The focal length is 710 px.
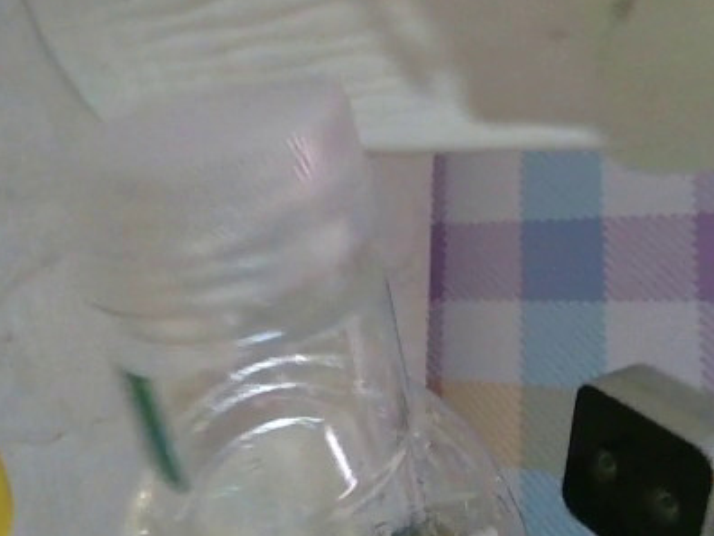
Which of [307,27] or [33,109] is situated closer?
[307,27]

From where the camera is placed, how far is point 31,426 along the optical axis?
319 mm

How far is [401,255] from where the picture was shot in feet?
2.215

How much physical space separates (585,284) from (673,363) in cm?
11.4

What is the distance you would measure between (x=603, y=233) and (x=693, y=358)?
0.490 ft

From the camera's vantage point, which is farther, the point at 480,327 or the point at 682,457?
the point at 480,327

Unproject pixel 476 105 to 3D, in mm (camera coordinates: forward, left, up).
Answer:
(261, -45, 61)

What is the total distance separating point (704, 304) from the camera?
0.691 m

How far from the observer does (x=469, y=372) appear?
31.15 inches

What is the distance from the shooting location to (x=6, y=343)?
0.307 m

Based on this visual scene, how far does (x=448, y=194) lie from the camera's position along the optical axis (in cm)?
82.6

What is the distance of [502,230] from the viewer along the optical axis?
0.792 meters

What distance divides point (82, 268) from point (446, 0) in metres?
0.218

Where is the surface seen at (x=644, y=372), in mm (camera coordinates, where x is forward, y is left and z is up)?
(187, -75, -27)

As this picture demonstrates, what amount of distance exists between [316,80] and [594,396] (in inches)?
6.24

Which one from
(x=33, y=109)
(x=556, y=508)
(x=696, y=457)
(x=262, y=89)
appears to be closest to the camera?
(x=696, y=457)

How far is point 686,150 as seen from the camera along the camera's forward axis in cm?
25.4
